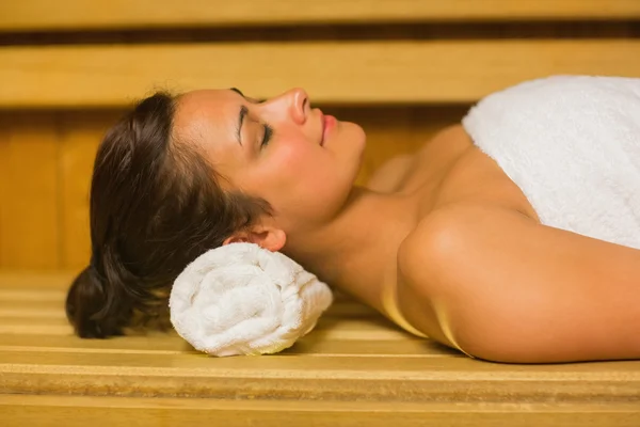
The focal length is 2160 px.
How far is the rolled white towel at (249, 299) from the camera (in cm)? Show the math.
Endpoints: (169, 299), (332, 299)
Real span ≈ 14.1 cm
Apparent span = 332 - 169 = 163 px
Depth = focal length * real span / apparent span = 2160 * 14.1 / 163 = 186.8 cm
